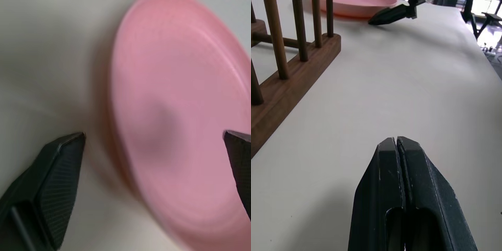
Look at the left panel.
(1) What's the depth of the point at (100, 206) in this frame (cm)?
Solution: 9.7 centimeters
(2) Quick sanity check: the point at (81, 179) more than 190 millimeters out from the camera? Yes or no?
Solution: no
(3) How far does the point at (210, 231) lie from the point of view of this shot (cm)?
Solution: 13.2 centimeters
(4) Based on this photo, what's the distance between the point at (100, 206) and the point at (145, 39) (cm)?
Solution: 11.7 centimeters
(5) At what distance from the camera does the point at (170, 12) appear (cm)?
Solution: 17.4 centimeters
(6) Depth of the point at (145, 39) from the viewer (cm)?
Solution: 14.9 centimeters
